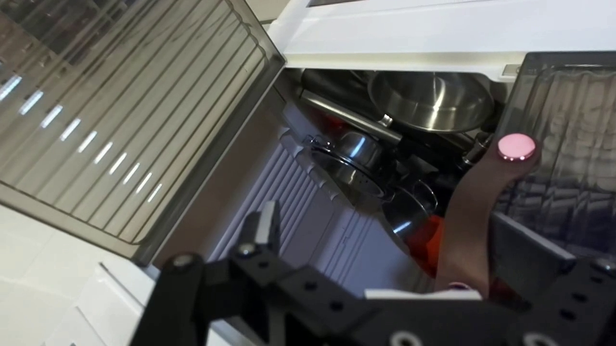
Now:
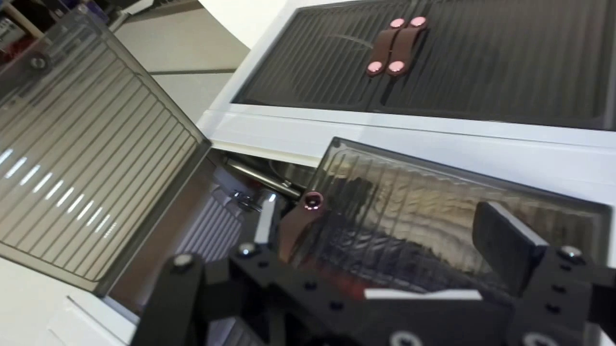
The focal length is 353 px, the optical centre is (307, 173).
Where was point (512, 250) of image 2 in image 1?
on the gripper
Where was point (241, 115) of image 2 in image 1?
[326, 18]
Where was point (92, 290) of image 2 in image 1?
[131, 256]
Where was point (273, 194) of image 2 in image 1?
[363, 139]
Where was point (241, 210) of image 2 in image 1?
[314, 164]
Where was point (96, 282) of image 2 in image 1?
[135, 245]
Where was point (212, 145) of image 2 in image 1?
[286, 63]
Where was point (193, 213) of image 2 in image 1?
[257, 164]
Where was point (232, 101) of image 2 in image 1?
[310, 4]
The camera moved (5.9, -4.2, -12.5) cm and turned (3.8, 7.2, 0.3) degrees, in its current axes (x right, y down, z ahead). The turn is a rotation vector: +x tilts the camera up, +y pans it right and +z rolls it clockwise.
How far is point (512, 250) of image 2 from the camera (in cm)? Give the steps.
Same point in image 1: it moves with the camera, so can't triangulate
Depth by eye ≈ 13.2 cm
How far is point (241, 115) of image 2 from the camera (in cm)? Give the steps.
Same point in image 1: (326, 18)
Lens distortion: small
With the camera's turn undone = (326, 18) rotated by (-3.8, -7.2, -0.3) degrees = (281, 45)
Disparity in y = 45 − 115 = -70 px
Pixels from centre = 45 − 173 = -128 px
Depth = (focal length × move down − pixels from centre × move ahead) ÷ disparity = (353 × (-4.2) − (-128) × (-12.5)) ÷ (-70) = (-1482.6 − 1600) ÷ (-70) = -3082.6 ÷ (-70) = 44.0 cm
